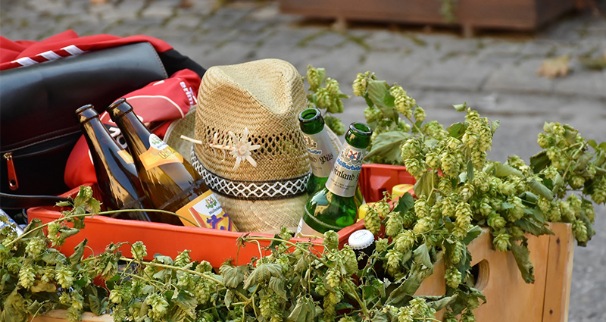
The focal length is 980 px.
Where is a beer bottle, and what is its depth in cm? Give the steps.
Position in the image: (168, 174)
Edge pixels: (109, 106), (218, 229)
Apparent span = sqrt((218 - 109)^2 + (229 - 106)^2) = 164 px
Physical span ≈ 20.7 cm
Depth = focal length * physical span / apparent span = 980 * 20.7 / 164 = 123.7 cm
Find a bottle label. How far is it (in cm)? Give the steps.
Position in the image: (206, 213)
Edge pixels: (183, 206), (236, 229)
Apparent span = sqrt((236 - 183)^2 + (229 - 206)^2) = 58 px
Physical span ≈ 7.0 cm
Depth = focal length * physical span / apparent span = 980 * 7.0 / 58 = 118.3 cm
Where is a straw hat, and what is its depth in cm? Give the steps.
Position in the image: (254, 142)
Edge pixels: (243, 64), (264, 230)
Apparent span = sqrt((264 - 243)^2 + (230 - 64)^2) = 167 px
Physical span ≈ 20.9 cm
Depth = focal length * physical span / apparent span = 980 * 20.9 / 167 = 122.6 cm
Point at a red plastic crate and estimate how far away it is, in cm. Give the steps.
Position in the image: (168, 236)
Edge pixels: (29, 218), (341, 245)
Apparent span = sqrt((341 - 29)^2 + (245 - 218)^2) = 313 px
Physical span ≈ 35.0 cm
Depth = focal length * physical span / apparent span = 980 * 35.0 / 313 = 109.6 cm
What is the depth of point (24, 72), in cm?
126.4
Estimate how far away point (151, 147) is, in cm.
123.1
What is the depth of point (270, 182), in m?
1.215
